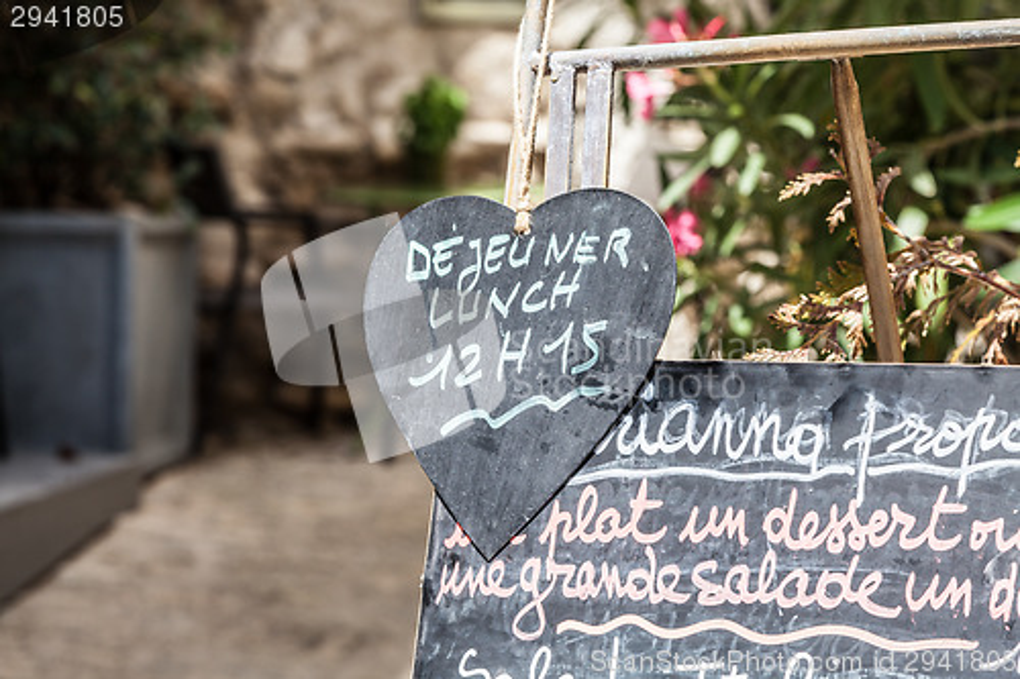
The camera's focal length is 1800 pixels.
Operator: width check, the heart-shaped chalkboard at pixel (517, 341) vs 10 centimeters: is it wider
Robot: yes
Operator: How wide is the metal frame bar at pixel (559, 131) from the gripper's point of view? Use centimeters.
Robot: about 1.5 centimeters
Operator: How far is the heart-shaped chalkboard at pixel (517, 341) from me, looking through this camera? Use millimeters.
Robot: about 1202 millimeters
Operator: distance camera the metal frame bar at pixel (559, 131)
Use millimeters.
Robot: about 1211 millimeters
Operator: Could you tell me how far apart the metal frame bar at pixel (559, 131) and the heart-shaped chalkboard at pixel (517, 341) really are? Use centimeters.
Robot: about 14.5 centimeters
